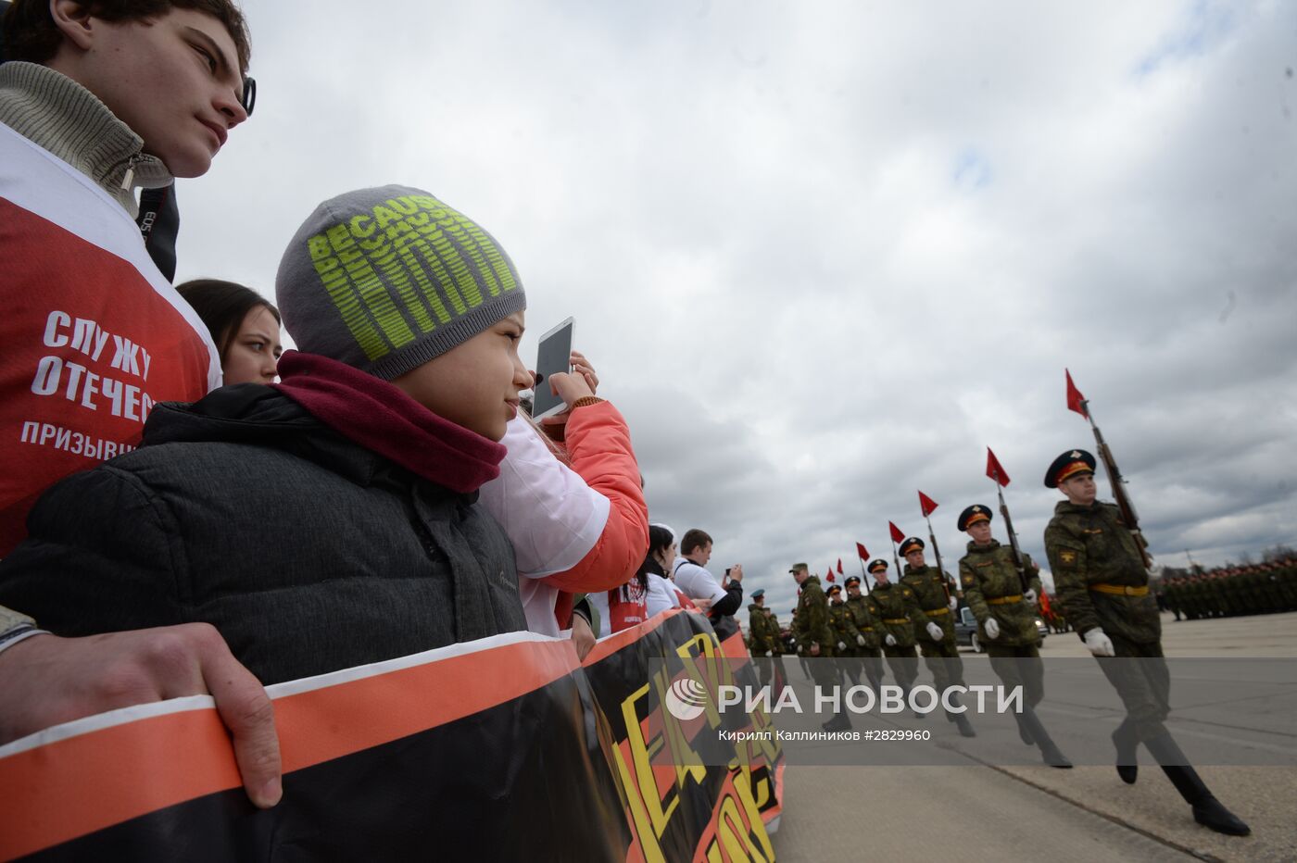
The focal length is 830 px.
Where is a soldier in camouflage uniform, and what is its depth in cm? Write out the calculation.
Position in the image: (1121, 629)
Edge pixels: (1059, 457), (1216, 831)
Size in the image = sqrt((1216 - 1059)^2 + (831 - 457)^2) = 406 px
True size: about 172.1 cm
Depth = focal length * true size / size in the image = 830 * 172.1 / 406 = 351.8 cm
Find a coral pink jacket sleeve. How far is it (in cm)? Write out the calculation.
Position in the image: (622, 493)
Edge pixels: (603, 402), (609, 589)
Size in the image = sqrt((609 - 603)^2 + (589 - 402)^2) = 187 px
True size: about 33.3 cm
Depth = focal length * true size / size in the image = 830 * 33.3 / 187 = 147.8 cm
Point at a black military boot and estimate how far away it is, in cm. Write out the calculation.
Position in the image: (1195, 788)
Edge pixels: (1152, 739), (1235, 834)
Size in the image = sqrt((1235 - 1152)^2 + (834 - 739)^2) = 126 px
True size: about 42.5 cm
Depth = focal length * true size / size in the image = 830 * 42.5 / 126 = 280.0 cm
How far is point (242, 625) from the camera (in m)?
0.854
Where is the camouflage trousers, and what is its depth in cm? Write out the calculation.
Position in the image: (1140, 684)
Edge pixels: (1118, 635), (1157, 736)
Size in the image = sqrt((1157 - 1118)^2 + (736 - 635)^2) = 108 px
True size: about 43.1 cm
Depth = focal length * true size / size in the image = 830 * 43.1 / 108 = 331.2 cm
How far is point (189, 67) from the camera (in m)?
1.201
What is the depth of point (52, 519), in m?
0.828
